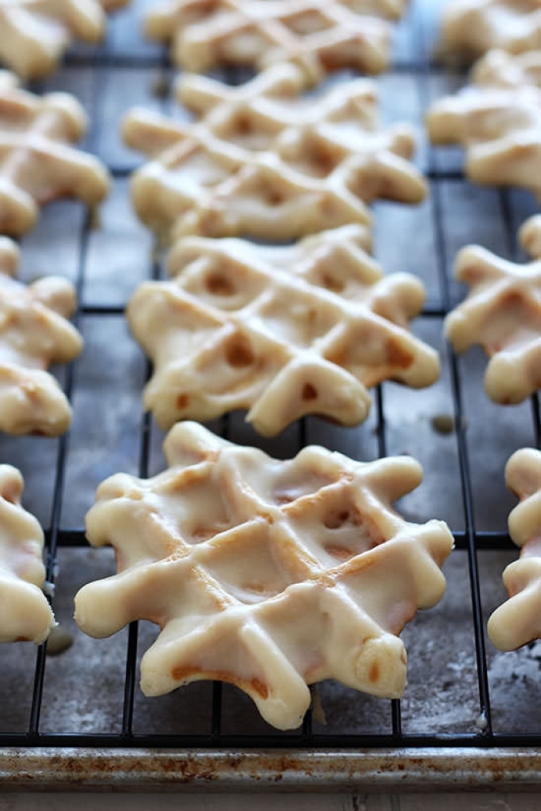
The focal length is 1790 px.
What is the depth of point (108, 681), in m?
0.423
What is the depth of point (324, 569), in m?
0.392
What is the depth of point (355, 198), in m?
0.485
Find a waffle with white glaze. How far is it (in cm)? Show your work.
Location: (263, 568)
Endpoints: (92, 542), (442, 585)
Apparent size = √((442 − 92)² + (585 − 542)²) = 353 px
Real size ≈ 7.8 cm
Depth = focal length × real size ÷ apparent size = 1790 × 7.8 ÷ 353 = 39.6 cm
